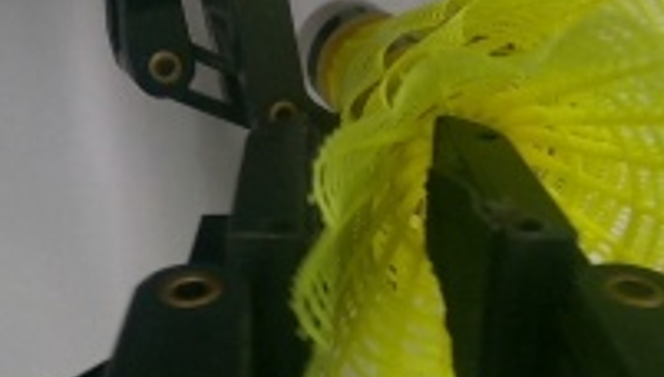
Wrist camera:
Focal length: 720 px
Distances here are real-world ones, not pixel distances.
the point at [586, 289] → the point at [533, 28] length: 6.2 centimetres
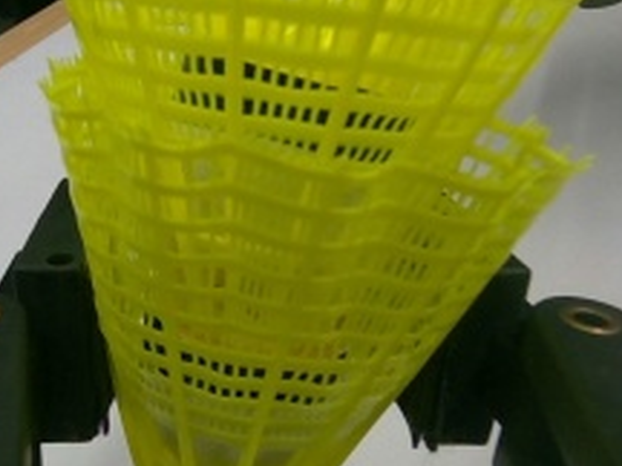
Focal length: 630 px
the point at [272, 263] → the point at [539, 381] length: 3.7 centimetres
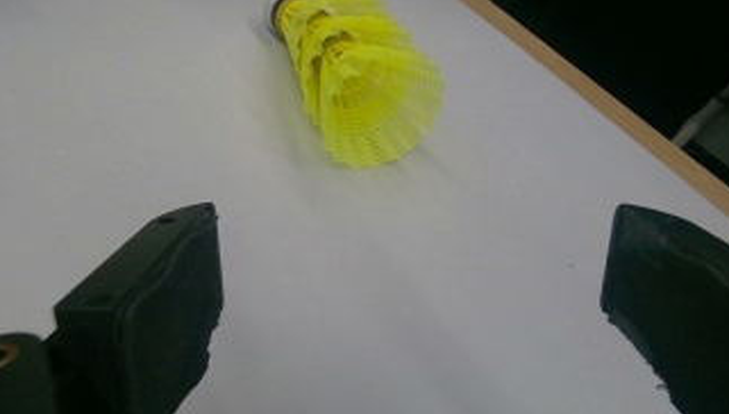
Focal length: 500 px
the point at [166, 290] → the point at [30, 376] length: 2.0 centimetres
